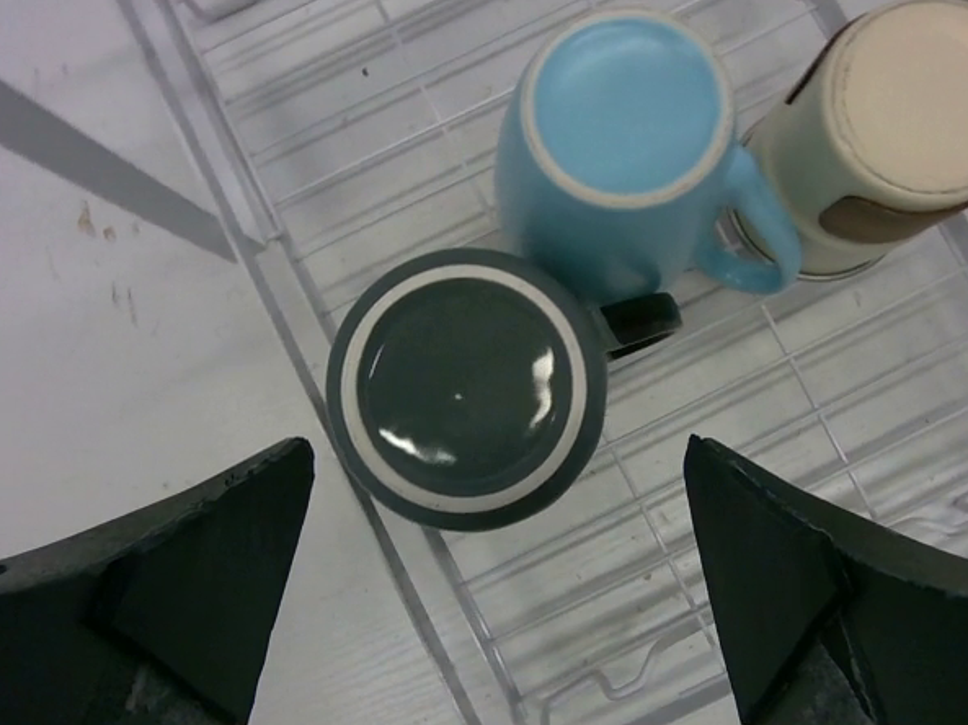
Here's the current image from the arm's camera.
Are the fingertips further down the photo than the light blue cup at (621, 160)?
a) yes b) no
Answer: a
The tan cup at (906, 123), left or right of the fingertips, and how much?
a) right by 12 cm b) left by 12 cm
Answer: a
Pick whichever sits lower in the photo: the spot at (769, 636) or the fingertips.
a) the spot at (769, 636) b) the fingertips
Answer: a
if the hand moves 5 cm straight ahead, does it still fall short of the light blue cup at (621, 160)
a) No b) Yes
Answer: b
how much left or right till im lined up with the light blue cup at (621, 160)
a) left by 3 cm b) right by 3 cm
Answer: b
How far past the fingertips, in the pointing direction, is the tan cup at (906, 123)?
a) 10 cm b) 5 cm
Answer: a
